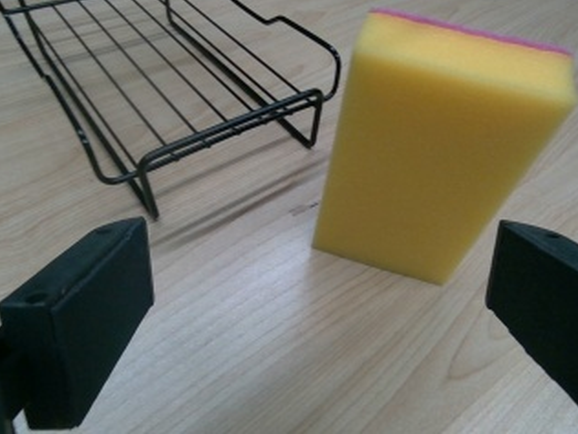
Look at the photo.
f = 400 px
Input: The sponge is where the rack at 169,96 has to end up. Which way does it move, left or right?
Output: right
Input: Does the sponge have to move farther from or closer to the camera to get to the rack at 169,96?
Output: farther
Input: Is the sponge over 15cm across? Yes or no?
Output: no
